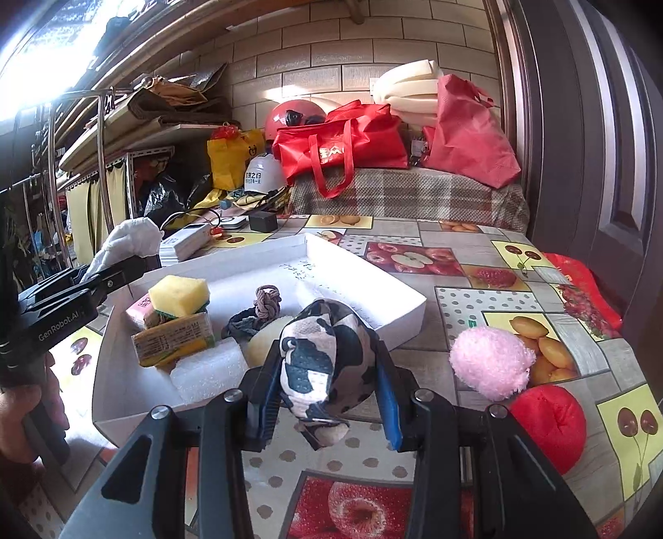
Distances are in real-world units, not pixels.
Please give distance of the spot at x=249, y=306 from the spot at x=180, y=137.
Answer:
1.012 m
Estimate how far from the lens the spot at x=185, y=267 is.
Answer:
0.326 m
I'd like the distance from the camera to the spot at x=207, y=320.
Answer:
0.194 m
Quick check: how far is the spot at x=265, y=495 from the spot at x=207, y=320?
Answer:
0.142 m
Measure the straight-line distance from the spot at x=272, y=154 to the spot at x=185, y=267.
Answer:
0.692 m
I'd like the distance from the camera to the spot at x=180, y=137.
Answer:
0.846 m
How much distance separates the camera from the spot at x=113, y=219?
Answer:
0.860 m
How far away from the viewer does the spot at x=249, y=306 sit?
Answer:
0.295 m
